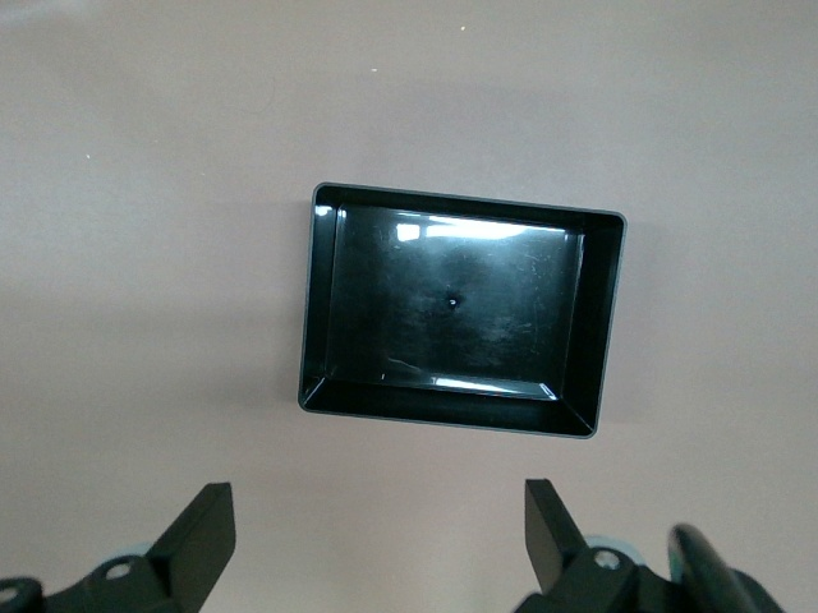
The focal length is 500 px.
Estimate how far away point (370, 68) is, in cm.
58.3
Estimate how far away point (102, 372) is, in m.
0.63
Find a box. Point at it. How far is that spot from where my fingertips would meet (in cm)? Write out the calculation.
Where the fingertips would meet: pixel (379, 488), depth: about 16.4 cm
Box: pixel (320, 307), depth: about 58.1 cm
Ahead = object depth - fingertip depth = 58.1 - 16.4 = 41.7 cm
Right of the fingertips: about -9.7 cm
Down from the fingertips: about -6.1 cm
Total distance = sqrt(ahead^2 + right^2 + down^2) = sqrt(41.7^2 + (-9.7)^2 + (-6.1)^2) = 43.2 cm
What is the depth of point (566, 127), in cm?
58.7
